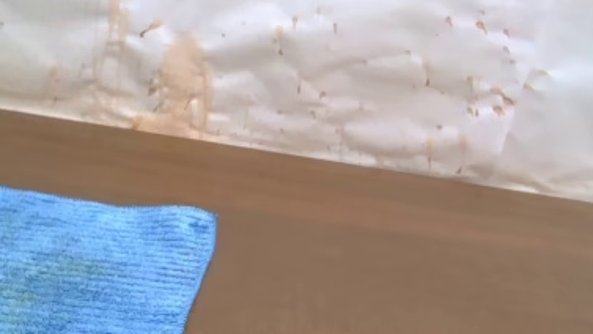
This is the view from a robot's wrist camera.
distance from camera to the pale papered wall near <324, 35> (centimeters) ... 58.1
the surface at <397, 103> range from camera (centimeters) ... 60.8
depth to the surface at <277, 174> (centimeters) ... 57.1
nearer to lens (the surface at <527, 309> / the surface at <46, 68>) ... surface at <527, 309>
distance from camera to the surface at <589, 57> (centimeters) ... 58.9
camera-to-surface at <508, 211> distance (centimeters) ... 58.0
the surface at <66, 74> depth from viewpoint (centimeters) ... 59.6
